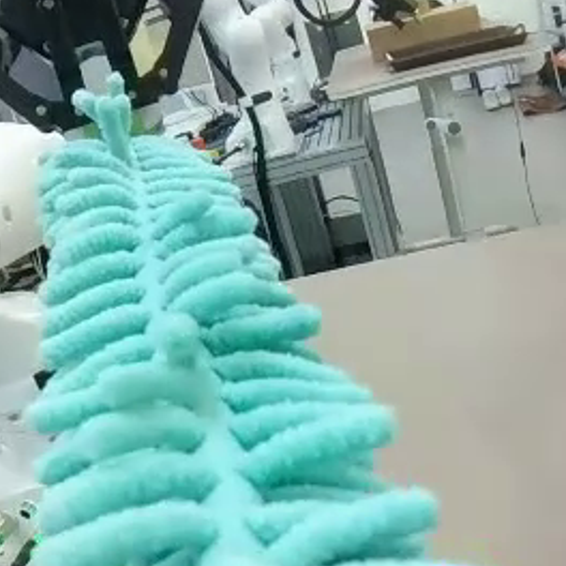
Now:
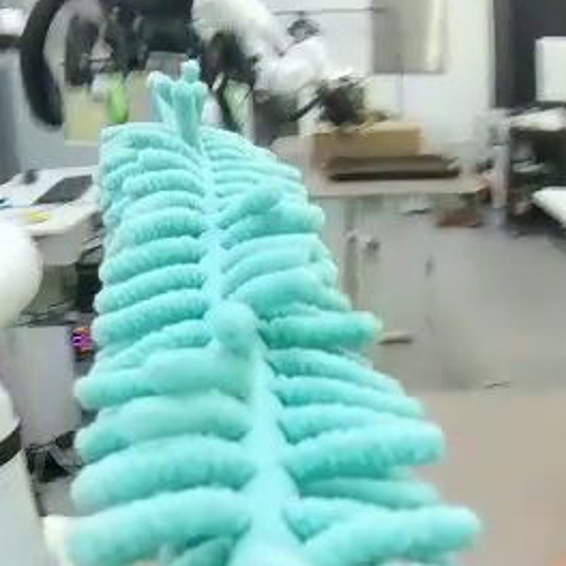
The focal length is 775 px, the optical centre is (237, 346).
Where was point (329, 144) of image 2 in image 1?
[384, 40]
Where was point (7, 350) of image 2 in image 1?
hidden
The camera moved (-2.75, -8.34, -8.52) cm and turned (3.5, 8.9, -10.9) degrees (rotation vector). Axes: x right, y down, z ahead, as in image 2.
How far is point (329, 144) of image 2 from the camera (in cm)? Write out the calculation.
Same point in image 1: (384, 40)
Lens distortion: too large to triangulate
Estimated depth ~ 243.5 cm
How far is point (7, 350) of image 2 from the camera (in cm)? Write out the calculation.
Same point in image 1: hidden, so can't triangulate
Estimated depth ~ 239.3 cm
